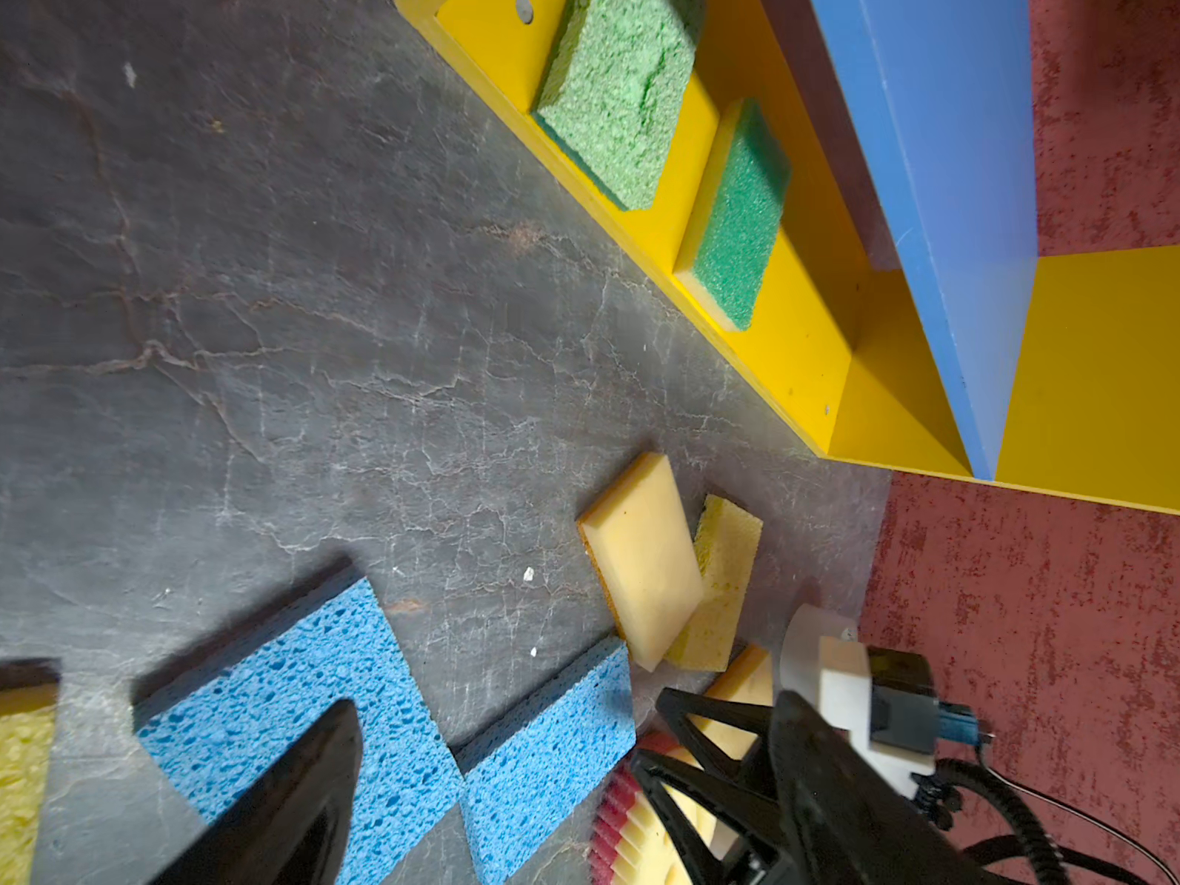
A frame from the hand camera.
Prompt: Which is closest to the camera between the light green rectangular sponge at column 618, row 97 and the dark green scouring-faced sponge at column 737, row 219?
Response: the light green rectangular sponge

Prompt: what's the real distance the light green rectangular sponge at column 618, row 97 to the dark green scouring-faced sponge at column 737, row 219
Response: 11.6 centimeters

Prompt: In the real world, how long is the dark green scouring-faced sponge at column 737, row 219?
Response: 12.0 centimeters

